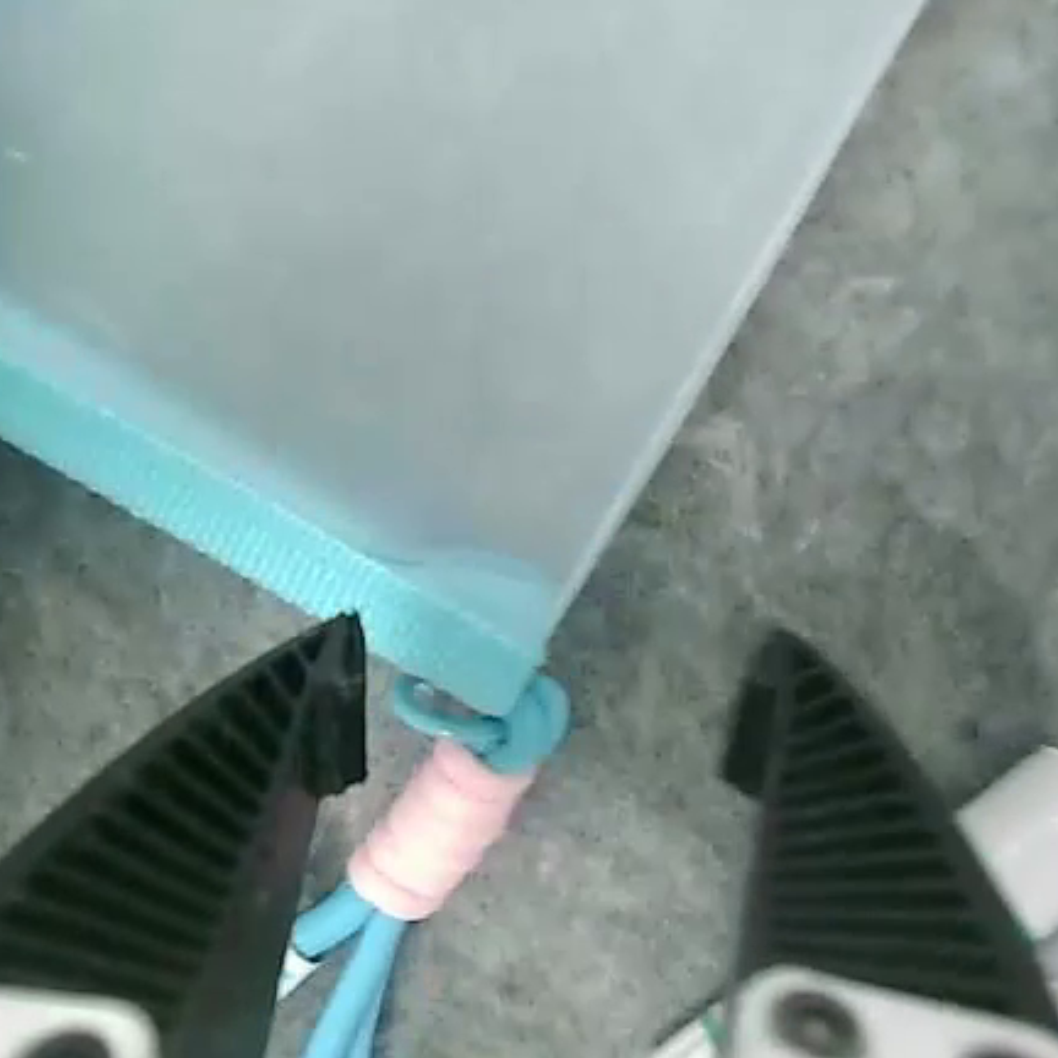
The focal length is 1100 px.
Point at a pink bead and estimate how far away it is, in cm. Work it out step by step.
Position in the image: (437, 833)
Endpoints: (398, 798), (479, 858)
Span in the image = √((479 - 398)² + (858 - 798)²) = 101 px
Physical span ≈ 1.5 cm
Distance = focal length × physical span / span in the image = 1100 × 1.5 / 101 = 16.3 cm
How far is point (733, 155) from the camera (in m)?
0.166
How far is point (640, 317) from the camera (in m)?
0.169
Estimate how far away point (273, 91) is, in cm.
16.6
